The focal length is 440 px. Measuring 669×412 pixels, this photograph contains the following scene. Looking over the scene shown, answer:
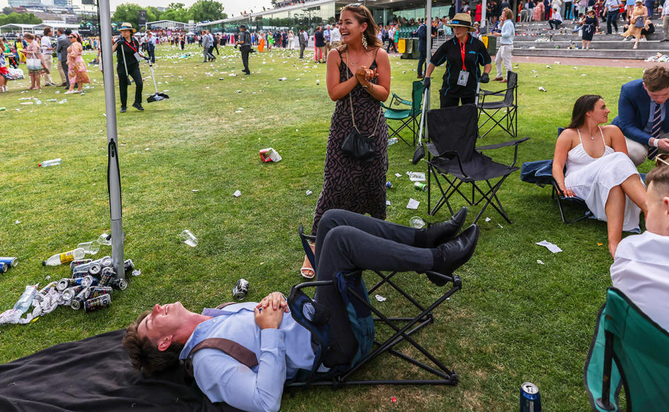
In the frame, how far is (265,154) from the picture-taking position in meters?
6.18

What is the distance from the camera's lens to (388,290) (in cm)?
318

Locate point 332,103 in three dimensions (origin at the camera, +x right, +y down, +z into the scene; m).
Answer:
(-0.06, -2.36, 10.15)

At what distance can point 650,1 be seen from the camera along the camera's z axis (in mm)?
18031

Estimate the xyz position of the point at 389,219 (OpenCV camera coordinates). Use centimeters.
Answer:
(54, 13, 427)

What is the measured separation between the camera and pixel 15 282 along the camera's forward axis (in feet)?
11.2

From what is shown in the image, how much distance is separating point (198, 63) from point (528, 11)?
69.2ft

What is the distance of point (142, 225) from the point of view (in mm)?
4363

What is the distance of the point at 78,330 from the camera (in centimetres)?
286

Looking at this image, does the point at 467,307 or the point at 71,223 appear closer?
the point at 467,307

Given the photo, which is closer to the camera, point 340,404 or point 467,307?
point 340,404

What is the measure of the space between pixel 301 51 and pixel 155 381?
23.2 metres

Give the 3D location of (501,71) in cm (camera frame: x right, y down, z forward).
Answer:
(453, -365, 1196)

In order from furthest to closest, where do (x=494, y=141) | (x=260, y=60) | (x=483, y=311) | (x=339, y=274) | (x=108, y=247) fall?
(x=260, y=60) → (x=494, y=141) → (x=108, y=247) → (x=483, y=311) → (x=339, y=274)

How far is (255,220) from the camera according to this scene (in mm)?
4410

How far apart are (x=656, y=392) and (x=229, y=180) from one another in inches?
191

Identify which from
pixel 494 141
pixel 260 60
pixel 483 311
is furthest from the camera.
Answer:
pixel 260 60

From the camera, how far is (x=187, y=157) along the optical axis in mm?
6531

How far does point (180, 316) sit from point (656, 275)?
6.70ft

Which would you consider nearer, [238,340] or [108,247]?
[238,340]

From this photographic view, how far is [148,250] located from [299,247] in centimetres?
132

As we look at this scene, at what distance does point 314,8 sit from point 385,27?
406 inches

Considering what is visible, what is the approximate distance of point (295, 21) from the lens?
4353 centimetres
